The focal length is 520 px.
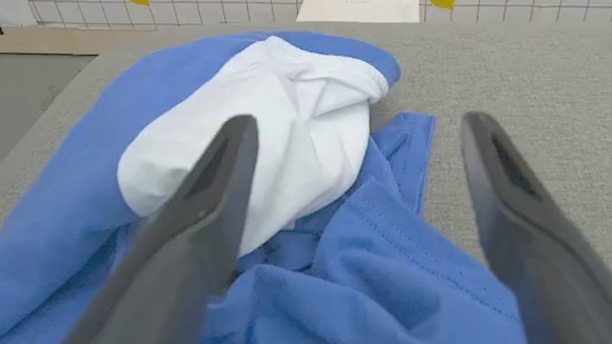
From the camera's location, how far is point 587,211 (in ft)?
0.874

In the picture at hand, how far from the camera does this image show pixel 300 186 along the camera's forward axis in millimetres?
223

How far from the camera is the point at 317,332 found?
21.1cm

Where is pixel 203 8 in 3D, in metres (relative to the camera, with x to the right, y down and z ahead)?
(-0.206, -0.329, 1.025)

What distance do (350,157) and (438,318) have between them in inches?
3.33

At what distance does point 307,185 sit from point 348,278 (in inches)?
1.64

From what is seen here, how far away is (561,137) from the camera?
1.014ft

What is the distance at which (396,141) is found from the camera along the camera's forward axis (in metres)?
0.303

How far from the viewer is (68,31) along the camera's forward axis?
1116 mm

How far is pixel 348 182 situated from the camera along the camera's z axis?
0.250 meters

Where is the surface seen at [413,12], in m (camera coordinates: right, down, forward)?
(0.196, -0.292, 0.909)

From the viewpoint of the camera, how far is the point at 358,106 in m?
0.268

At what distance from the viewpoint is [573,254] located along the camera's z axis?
92 millimetres

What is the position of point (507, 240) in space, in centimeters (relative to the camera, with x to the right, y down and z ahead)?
(4.0, 1.4, 10.5)
